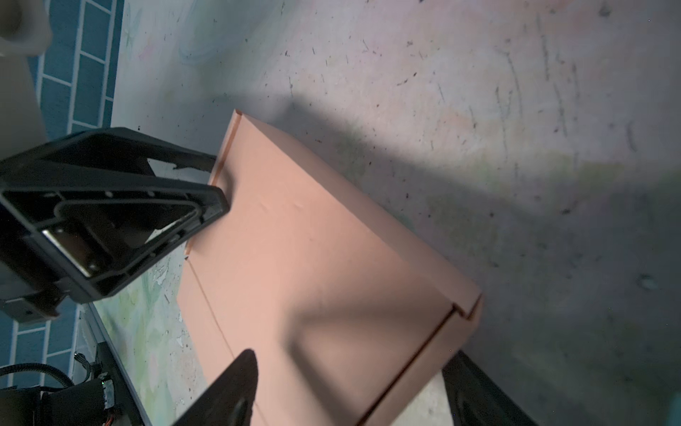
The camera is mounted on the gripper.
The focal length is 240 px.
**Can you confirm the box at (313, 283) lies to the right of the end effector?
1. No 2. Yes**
1.

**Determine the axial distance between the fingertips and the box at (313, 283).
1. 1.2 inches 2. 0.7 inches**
2.

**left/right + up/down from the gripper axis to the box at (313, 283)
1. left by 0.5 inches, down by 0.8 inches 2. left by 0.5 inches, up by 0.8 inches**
2.

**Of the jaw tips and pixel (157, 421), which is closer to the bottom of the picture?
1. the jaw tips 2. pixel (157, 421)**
2.

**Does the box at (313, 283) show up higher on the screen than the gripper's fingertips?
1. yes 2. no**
1.

